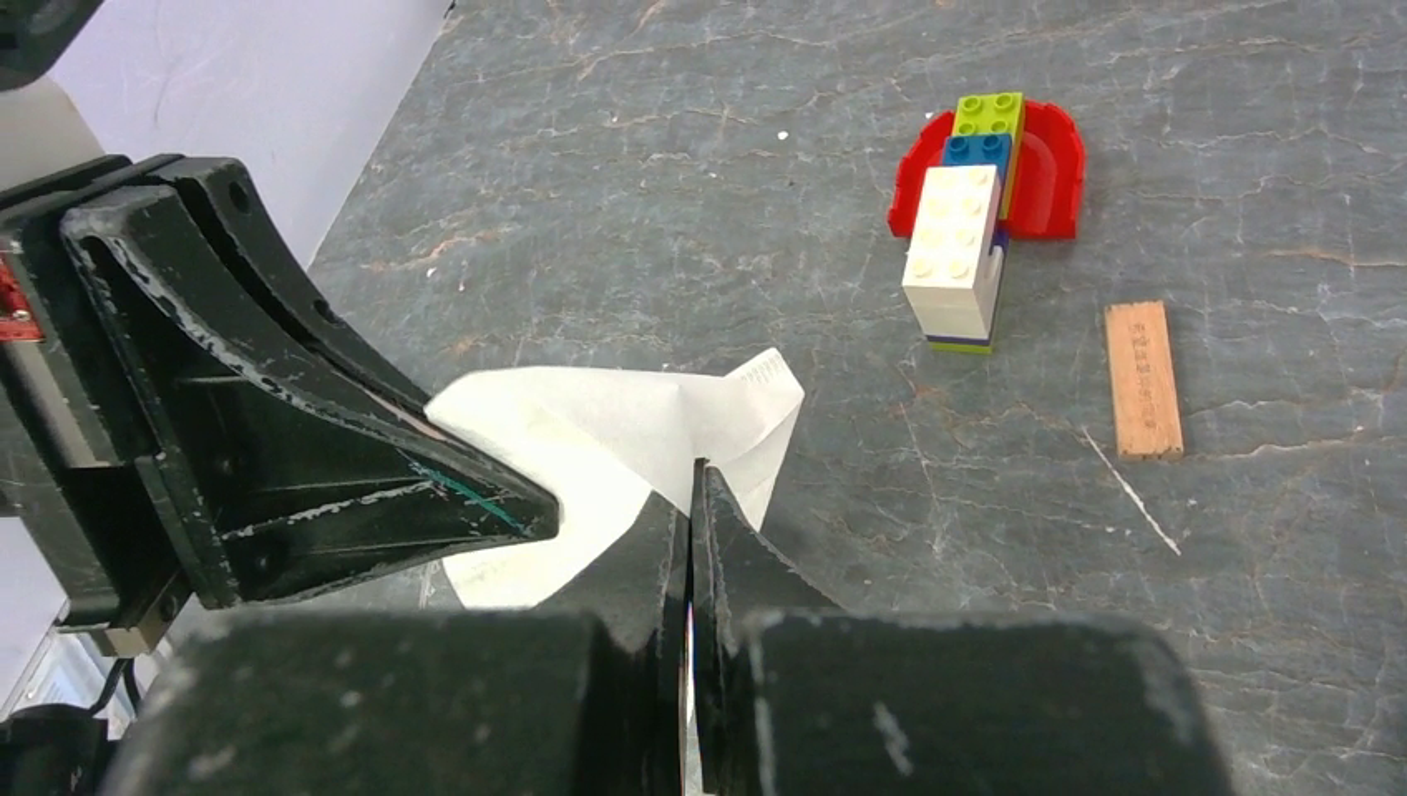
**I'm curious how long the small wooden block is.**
2.9 in

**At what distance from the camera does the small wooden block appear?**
13.3 in

